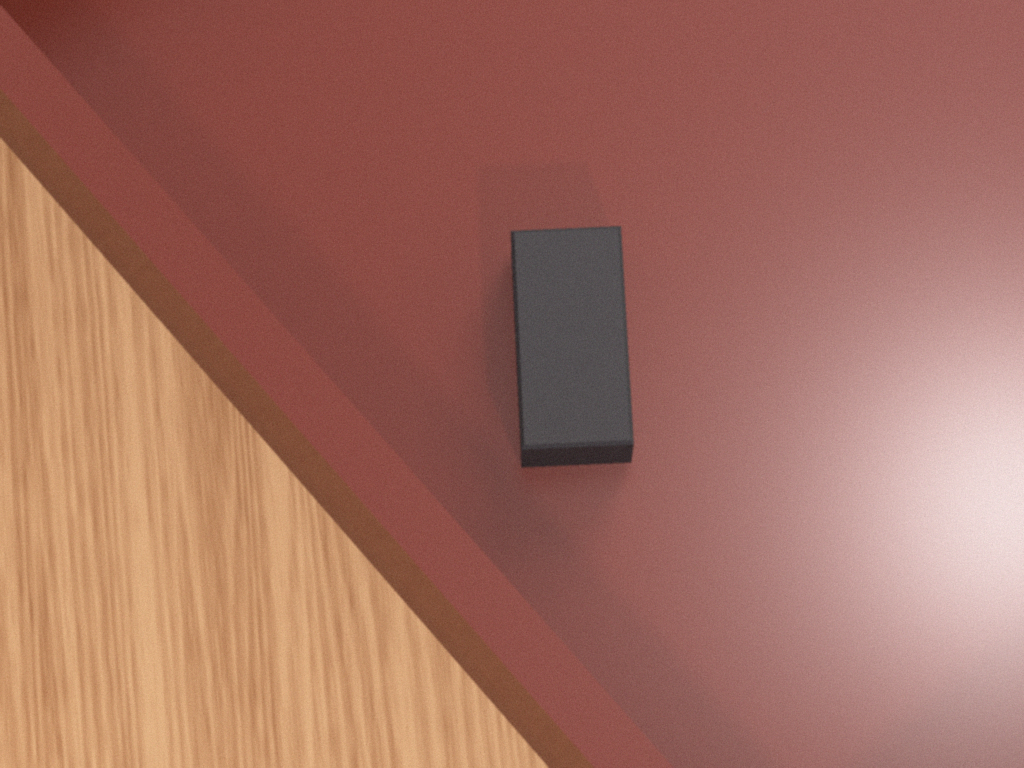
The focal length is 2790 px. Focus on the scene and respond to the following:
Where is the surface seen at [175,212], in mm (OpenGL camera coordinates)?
(-77, 39, -639)

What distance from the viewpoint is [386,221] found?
0.715 metres

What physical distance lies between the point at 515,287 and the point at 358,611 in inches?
3.50

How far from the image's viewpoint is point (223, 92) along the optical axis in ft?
2.377

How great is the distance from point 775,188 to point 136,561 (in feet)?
0.616

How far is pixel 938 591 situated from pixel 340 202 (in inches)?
7.10

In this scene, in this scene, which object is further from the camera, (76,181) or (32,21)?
(32,21)

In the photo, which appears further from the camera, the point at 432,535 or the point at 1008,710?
the point at 1008,710

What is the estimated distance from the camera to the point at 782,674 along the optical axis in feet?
2.236

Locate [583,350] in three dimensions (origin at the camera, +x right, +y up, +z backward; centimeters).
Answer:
(1.8, 0.8, -68.4)

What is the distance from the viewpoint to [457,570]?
61.6 centimetres

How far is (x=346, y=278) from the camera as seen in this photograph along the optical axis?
2.331ft

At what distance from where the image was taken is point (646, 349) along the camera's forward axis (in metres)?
0.705

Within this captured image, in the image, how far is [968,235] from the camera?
71.2 cm

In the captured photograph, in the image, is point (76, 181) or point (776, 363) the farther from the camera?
point (776, 363)

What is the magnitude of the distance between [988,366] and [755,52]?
102mm

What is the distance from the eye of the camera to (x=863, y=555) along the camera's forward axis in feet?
2.262
